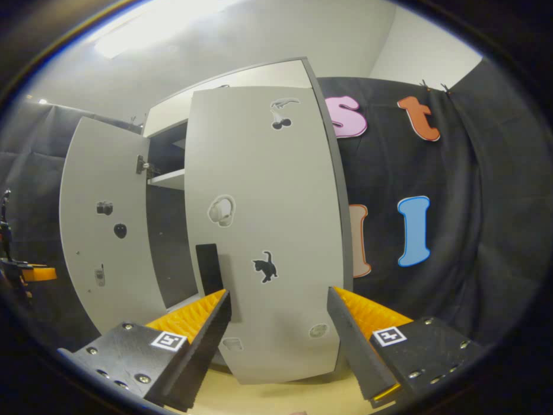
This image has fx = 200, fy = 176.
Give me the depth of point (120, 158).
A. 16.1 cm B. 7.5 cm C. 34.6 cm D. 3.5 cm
C
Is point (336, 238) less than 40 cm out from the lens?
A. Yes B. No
A
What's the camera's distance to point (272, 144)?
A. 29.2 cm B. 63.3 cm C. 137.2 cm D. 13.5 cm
A
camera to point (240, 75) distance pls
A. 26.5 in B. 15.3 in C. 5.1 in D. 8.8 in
B
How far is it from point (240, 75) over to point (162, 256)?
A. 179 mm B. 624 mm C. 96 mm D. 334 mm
B
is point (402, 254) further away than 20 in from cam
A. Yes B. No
A
